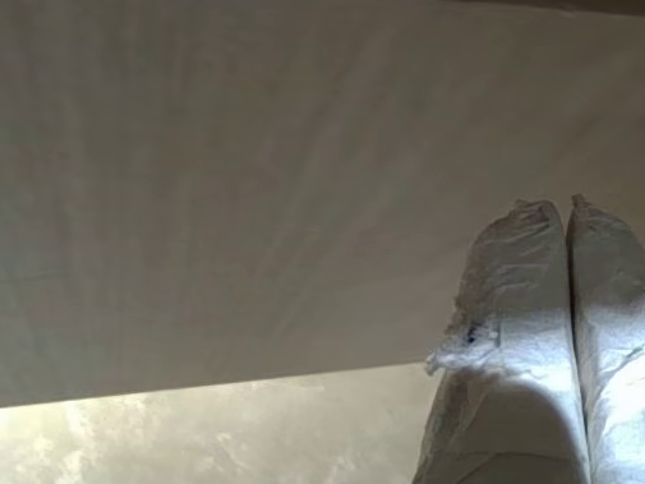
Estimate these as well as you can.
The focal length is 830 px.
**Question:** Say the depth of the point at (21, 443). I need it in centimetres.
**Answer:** 53.1 cm

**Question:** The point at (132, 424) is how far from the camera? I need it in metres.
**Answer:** 0.546 m

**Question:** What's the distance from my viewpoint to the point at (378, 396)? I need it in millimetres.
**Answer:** 586 mm

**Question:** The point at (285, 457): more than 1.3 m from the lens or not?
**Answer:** no

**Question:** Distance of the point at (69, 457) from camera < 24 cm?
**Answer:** no

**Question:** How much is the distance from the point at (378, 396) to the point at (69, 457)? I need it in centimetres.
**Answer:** 19.8 cm

